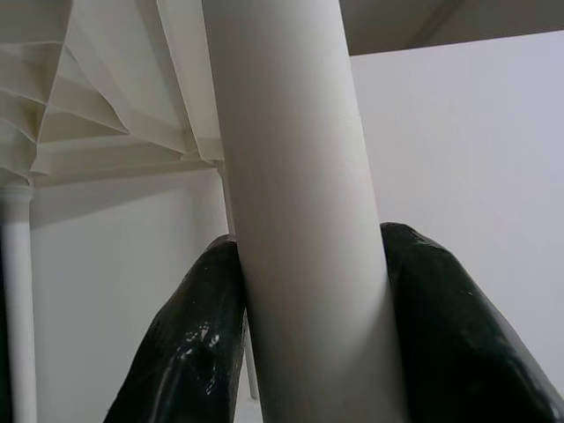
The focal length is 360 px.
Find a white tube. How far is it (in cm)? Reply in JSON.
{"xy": [304, 204], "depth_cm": 6.9}
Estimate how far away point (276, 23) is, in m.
0.071
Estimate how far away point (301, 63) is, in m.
0.071
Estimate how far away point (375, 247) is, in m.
0.073
